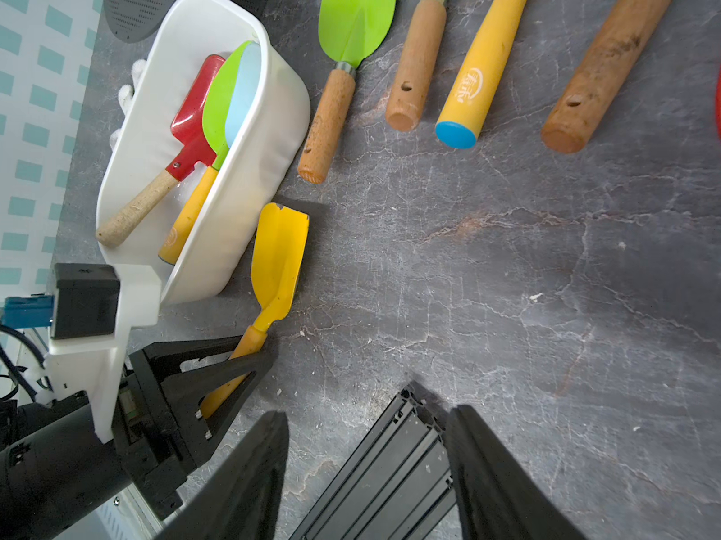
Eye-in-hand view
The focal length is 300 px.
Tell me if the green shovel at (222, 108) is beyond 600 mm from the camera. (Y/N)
N

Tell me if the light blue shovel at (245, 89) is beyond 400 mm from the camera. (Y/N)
N

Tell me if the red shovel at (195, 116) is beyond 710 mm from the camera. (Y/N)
N

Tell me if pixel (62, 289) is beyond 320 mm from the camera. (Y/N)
N

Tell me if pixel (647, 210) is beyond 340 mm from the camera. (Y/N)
N

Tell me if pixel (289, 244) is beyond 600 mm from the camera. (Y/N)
N

